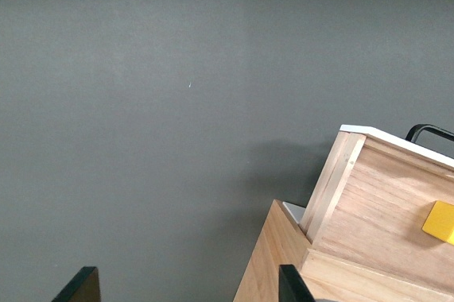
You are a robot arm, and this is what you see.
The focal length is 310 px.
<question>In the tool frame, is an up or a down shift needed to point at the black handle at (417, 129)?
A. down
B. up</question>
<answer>B</answer>
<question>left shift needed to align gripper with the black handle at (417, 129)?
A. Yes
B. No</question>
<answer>B</answer>
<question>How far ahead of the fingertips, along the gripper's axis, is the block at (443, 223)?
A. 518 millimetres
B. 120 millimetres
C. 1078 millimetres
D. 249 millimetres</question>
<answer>D</answer>
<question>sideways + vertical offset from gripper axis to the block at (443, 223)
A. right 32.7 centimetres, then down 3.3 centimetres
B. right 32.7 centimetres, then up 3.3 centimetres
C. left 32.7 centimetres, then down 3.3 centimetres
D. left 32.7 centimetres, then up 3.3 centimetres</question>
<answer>A</answer>
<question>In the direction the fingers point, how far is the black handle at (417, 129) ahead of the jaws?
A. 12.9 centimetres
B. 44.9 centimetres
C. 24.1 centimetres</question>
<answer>C</answer>
